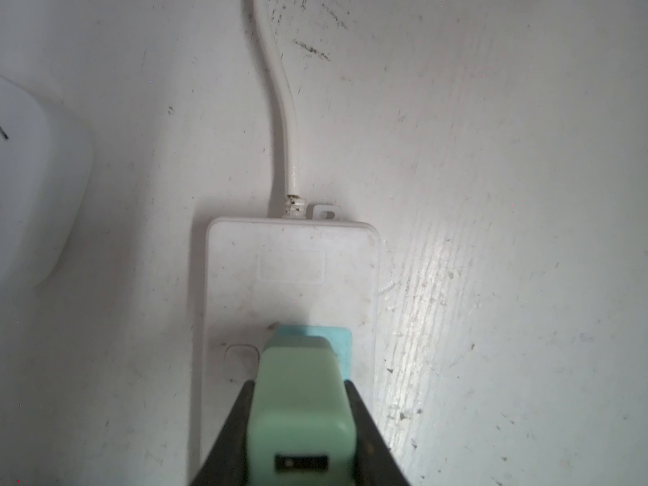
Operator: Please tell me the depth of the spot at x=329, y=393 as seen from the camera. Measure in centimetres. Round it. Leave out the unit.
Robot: 7
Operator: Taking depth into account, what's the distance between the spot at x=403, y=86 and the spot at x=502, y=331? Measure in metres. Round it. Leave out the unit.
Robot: 0.14
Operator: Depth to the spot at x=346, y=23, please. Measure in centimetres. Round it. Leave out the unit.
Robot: 15
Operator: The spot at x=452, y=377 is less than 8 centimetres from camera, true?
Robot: no
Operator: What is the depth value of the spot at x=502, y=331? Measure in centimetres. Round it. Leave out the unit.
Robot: 16
